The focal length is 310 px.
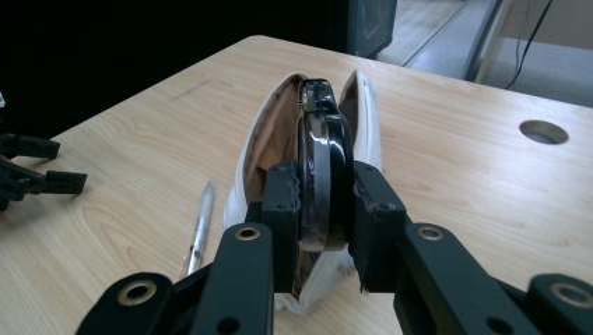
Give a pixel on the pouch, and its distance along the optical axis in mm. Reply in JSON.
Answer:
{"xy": [262, 147], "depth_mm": 225}

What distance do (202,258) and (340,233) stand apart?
0.216 m

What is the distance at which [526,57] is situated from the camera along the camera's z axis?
69.58 inches

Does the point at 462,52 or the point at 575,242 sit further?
the point at 462,52

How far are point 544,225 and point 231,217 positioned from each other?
28.0 centimetres

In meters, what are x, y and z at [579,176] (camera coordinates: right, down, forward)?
(0.294, 0.010, 0.312)

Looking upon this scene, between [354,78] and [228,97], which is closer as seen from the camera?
[354,78]

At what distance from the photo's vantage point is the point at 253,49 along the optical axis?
0.606 m

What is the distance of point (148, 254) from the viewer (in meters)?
0.281

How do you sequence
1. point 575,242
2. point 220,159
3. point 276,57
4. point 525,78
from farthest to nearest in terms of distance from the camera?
point 525,78, point 276,57, point 220,159, point 575,242

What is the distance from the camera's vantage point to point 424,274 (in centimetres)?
6.1

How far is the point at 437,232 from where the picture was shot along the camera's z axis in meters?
0.072

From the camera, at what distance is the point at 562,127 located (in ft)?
1.212

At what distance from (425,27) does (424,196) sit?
92.83 inches

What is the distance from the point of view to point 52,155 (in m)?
0.391

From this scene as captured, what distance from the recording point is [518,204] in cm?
29.2

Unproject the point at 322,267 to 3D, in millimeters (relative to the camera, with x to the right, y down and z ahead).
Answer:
(16, 59, 179)

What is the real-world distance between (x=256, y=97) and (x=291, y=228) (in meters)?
0.420
